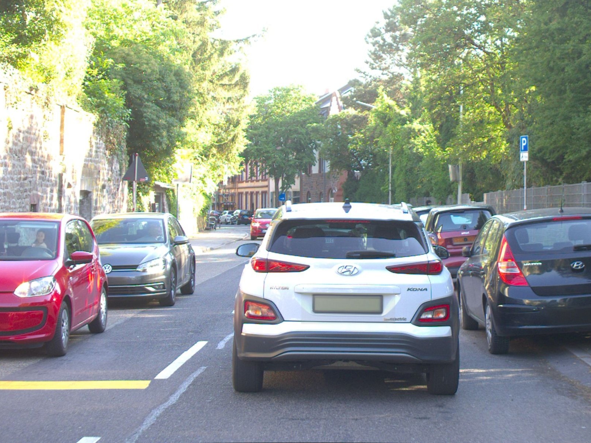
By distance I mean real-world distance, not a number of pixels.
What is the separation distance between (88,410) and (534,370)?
4.60 meters

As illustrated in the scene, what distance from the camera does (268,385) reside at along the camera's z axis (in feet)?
32.2

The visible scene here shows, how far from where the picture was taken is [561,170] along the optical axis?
33.8 m

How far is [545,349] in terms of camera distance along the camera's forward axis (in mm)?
13637

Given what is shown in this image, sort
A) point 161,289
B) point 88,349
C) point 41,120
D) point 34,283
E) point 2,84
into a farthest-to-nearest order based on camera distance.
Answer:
point 41,120 > point 2,84 > point 161,289 > point 88,349 > point 34,283

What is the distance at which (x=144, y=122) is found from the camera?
39.3m

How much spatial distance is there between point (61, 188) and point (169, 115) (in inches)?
433

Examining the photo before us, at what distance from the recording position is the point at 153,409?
9.45 metres

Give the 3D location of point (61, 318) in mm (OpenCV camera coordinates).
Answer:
(-2313, 953, 12525)

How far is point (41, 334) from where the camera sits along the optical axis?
12.4 m

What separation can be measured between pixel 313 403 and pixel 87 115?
2183 cm

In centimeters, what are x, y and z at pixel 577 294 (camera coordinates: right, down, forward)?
(280, 71, 1257)

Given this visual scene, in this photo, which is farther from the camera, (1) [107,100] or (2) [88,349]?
(1) [107,100]

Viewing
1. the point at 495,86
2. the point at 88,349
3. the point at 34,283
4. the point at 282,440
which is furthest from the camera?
the point at 495,86

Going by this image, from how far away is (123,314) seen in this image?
692 inches

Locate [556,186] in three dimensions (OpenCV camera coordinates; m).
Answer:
(6.62, -0.89, 32.14)

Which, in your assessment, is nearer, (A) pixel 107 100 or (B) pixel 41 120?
(B) pixel 41 120

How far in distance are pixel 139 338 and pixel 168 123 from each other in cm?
2478

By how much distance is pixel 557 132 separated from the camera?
3093cm

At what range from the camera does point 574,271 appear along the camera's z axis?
12638 millimetres

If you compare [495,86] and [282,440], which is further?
[495,86]

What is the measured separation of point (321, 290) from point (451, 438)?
1.51 metres

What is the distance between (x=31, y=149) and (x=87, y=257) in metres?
12.6
